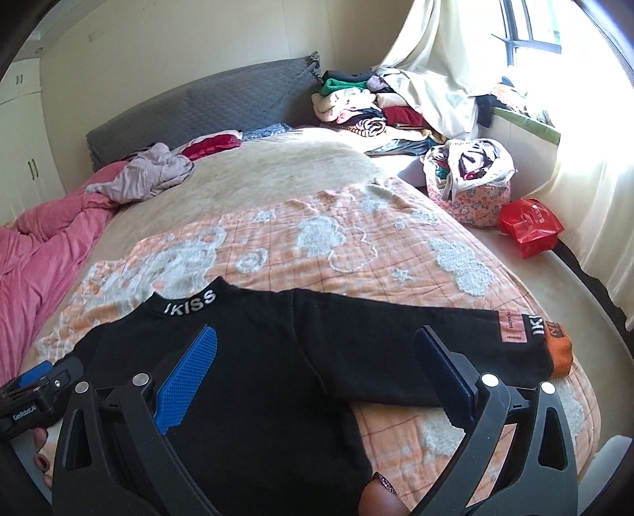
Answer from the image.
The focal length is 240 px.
Ranking the spot at (474, 143) and the spot at (275, 129) by depth, the farther comes out as the spot at (275, 129).
Ranking the spot at (319, 270) and the spot at (255, 434) by depth, the farther comes out as the spot at (319, 270).
Ranking the spot at (405, 386) and the spot at (419, 185) by depth, the farther comes out as the spot at (419, 185).
From the lens, the spot at (169, 325) is about 31.4 centimeters away.
As the crow flies, the spot at (319, 270) to the spot at (419, 185) is 139.7 centimeters.
The straight-line distance between the spot at (275, 129) and the spot at (255, 434) is 179.5 centimeters.
From the spot at (474, 143) to the spot at (169, 325) it is 161.6 centimeters.
